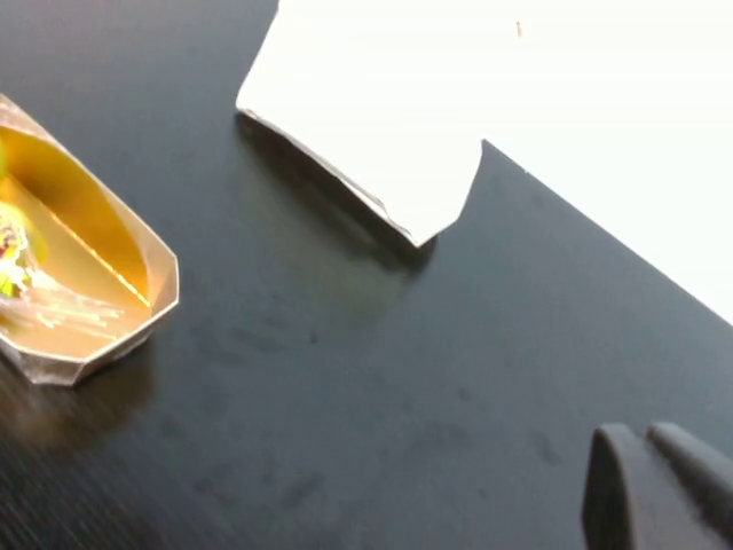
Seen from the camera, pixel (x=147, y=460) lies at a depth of 31.1 centimetres.
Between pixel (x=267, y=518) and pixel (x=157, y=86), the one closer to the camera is pixel (x=267, y=518).
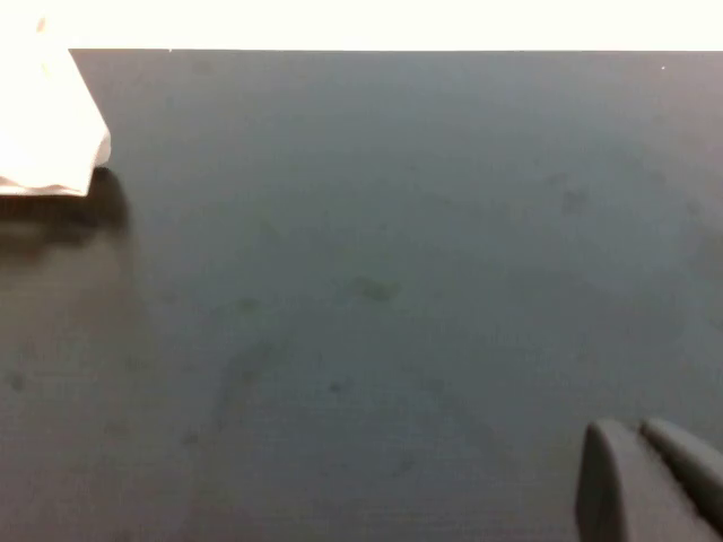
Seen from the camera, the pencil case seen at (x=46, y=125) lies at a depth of 33.0 centimetres.
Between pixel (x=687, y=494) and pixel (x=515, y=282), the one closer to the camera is pixel (x=687, y=494).
